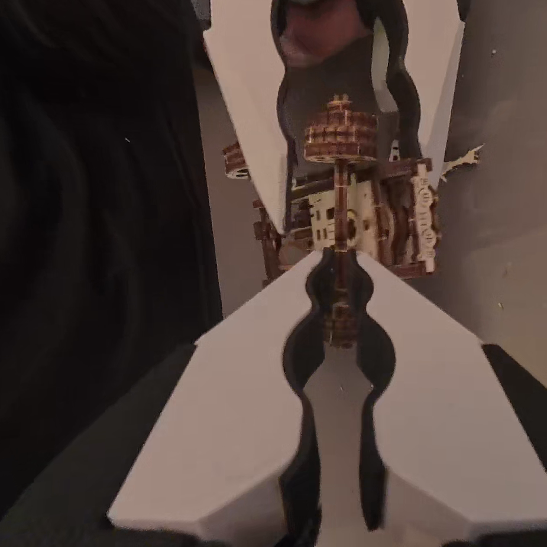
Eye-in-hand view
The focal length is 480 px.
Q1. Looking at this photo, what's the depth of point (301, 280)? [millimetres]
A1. 115

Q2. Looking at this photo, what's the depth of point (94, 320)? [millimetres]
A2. 354

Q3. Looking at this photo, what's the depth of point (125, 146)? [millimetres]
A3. 430

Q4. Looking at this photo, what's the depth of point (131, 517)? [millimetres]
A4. 65

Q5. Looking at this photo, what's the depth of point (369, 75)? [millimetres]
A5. 251

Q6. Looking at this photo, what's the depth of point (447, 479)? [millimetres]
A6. 64

